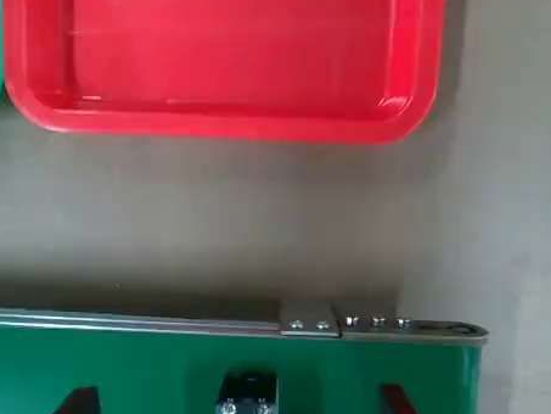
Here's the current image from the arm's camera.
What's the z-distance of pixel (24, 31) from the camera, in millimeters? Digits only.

288

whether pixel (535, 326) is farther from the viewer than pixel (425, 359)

Yep.

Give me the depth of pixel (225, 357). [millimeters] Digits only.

258

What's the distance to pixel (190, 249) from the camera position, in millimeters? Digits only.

322

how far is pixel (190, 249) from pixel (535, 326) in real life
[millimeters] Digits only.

243

